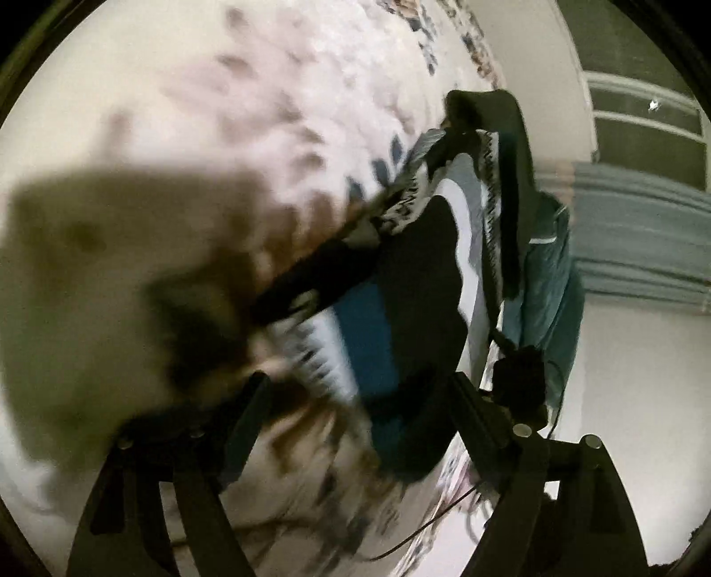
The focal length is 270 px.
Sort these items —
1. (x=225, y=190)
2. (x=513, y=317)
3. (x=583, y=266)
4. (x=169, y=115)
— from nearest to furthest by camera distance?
(x=169, y=115) → (x=225, y=190) → (x=513, y=317) → (x=583, y=266)

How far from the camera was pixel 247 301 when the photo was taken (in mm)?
125

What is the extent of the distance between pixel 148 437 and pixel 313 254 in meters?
0.132

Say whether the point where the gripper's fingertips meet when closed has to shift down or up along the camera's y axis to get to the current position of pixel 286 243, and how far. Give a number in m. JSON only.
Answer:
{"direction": "up", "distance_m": 0.065}

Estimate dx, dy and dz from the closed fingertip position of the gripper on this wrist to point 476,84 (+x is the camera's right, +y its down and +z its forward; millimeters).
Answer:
(278, -525, 289)

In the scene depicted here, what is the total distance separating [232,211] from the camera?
0.362 feet

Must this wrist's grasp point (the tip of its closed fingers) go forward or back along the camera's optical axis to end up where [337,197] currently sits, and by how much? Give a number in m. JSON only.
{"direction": "forward", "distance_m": 0.031}

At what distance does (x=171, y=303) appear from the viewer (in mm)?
95

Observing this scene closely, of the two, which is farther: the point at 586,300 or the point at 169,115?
the point at 586,300

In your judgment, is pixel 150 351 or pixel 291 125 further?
pixel 291 125

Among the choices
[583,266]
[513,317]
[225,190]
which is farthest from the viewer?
[583,266]

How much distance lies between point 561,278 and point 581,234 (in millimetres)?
772

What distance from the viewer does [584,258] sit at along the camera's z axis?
1183 millimetres

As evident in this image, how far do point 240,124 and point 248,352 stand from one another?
0.370 ft

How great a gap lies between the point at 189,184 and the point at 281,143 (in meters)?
0.055

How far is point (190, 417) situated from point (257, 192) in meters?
0.114

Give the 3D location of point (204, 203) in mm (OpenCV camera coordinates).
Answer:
(-64, -42, 98)

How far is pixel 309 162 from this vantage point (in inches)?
5.45

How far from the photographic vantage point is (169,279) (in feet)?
0.302

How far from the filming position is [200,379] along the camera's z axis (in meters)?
0.108

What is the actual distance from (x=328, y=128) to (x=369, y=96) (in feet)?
0.202

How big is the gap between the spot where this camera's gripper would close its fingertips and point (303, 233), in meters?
0.079

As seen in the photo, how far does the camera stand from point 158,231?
85mm

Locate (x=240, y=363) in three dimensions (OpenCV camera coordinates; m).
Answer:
(-0.057, 0.031, 0.125)

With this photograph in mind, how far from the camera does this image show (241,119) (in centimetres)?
10.0

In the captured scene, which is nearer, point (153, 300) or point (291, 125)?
point (153, 300)

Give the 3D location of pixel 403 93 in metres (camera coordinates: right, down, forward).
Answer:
(0.047, -0.199, 0.202)
